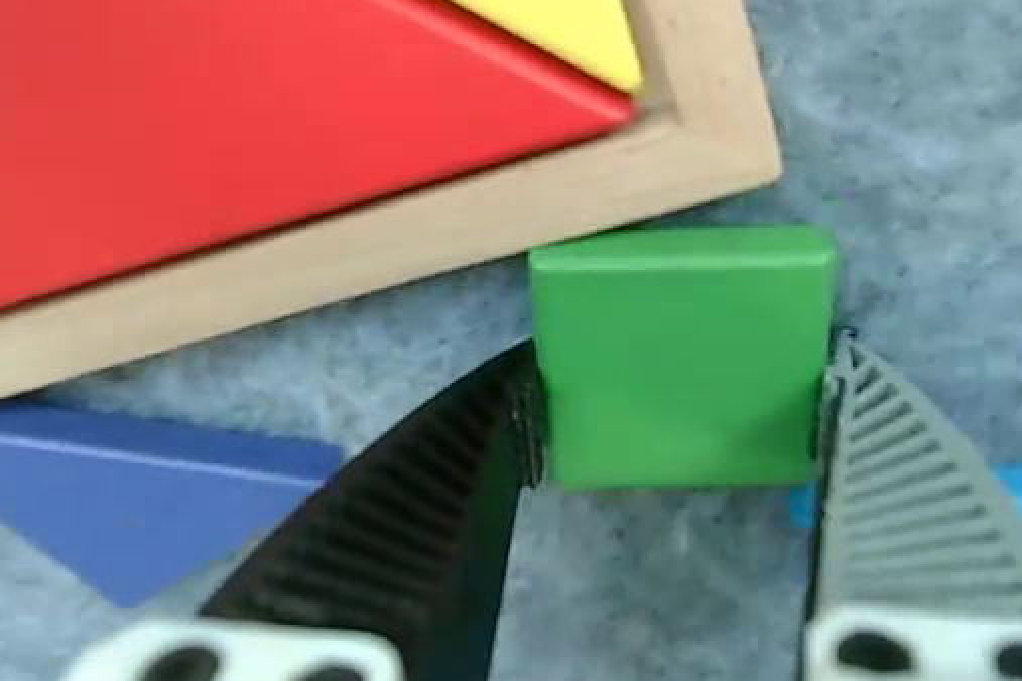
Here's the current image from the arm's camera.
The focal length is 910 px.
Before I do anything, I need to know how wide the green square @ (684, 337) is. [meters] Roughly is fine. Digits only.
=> 0.04
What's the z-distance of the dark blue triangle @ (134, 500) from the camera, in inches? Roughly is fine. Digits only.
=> 5
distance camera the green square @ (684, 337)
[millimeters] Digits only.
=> 119
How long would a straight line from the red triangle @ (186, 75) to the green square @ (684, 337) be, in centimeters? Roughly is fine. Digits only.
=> 7
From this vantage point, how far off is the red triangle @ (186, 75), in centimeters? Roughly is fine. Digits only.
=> 11
